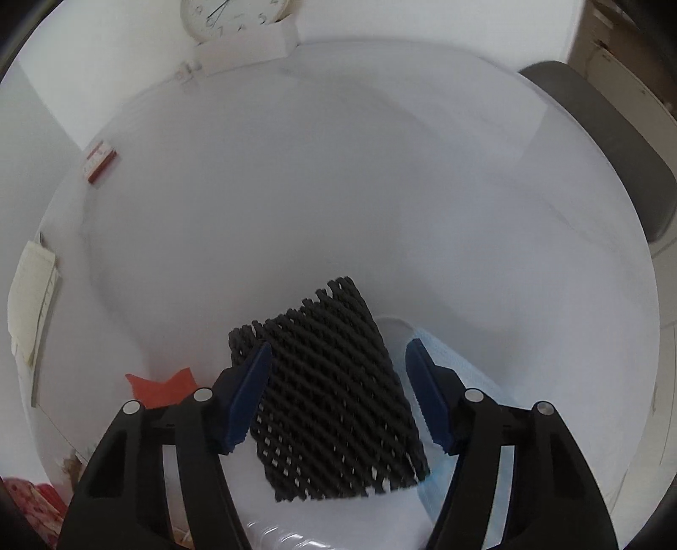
Find how much deeper the white marble table at (338, 190) is than the spot at pixel (541, 377) in this image. (Unit: meters) No need to be exact. Return JSON.

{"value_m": 0.07}

For the spot at pixel (336, 156) and the light blue face mask at (474, 372), whose distance to the camera is larger? Return JSON.

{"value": "spot at pixel (336, 156)"}

what is distance between the white marble table at (338, 190) and the spot at pixel (491, 206)
(Unit: meters) No need to be exact. Return JSON.

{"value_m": 0.14}

Estimate the camera's range to the spot at pixel (513, 270). (Unit: meters) No need to be exact. Return JSON.

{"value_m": 0.18}

Order the spot at pixel (491, 206) and the spot at pixel (162, 102) by distance to the camera: which is closest? Return JSON.

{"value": "spot at pixel (491, 206)"}

The spot at pixel (114, 268) vs the spot at pixel (238, 403): is the first one farther from the camera? Return JSON.

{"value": true}

Estimate the distance that separates the light blue face mask at (474, 372) and the spot at pixel (336, 156). (Unit: meters) No need to be exact. Return JSON.

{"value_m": 0.22}

